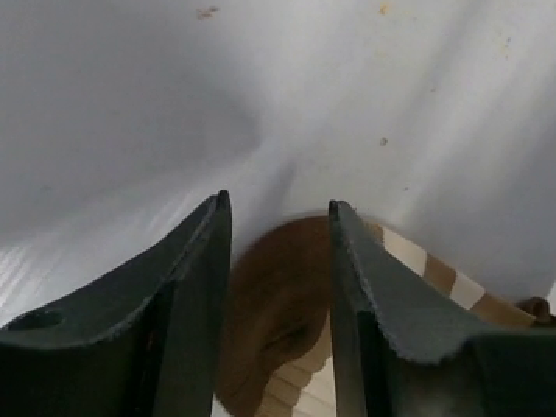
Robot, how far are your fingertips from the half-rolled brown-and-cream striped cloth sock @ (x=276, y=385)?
73 mm
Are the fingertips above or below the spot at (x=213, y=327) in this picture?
above
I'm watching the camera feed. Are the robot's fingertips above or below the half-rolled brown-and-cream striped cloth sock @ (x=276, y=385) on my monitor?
above
